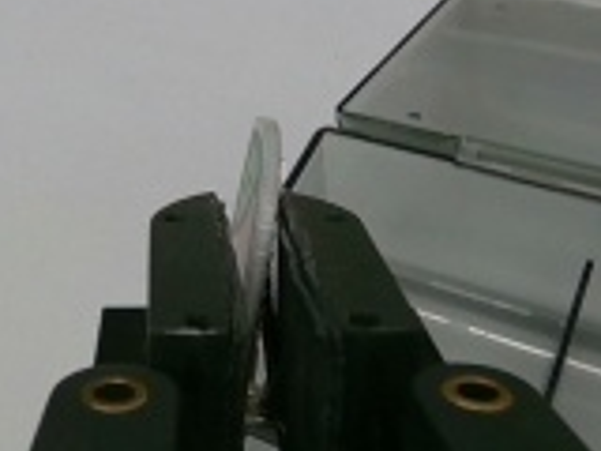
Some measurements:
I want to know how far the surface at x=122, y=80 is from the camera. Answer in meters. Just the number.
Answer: 0.276
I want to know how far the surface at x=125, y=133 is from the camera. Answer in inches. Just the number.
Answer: 10.2
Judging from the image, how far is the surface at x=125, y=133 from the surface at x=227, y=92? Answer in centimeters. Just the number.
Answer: 3.7
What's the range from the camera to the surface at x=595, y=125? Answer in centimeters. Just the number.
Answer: 24.6
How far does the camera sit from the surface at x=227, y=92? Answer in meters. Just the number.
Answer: 0.269
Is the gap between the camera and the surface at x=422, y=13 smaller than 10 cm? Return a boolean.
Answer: false
